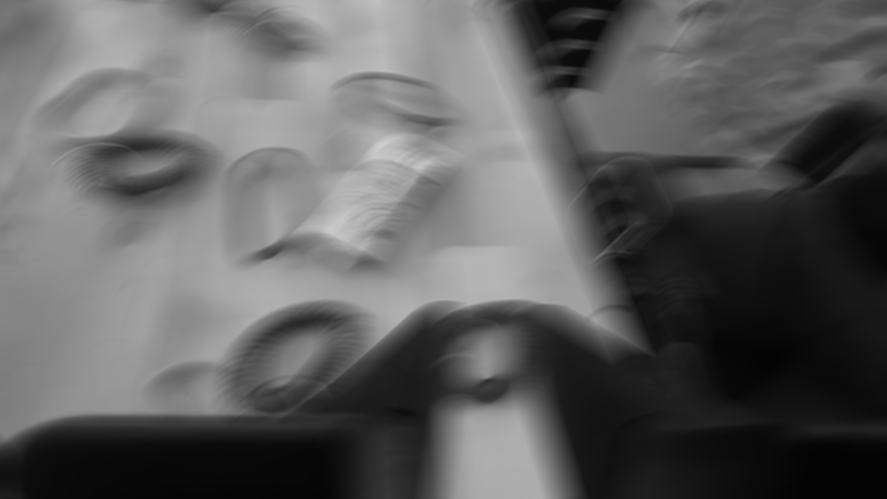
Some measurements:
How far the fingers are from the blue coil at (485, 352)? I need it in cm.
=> 11.4
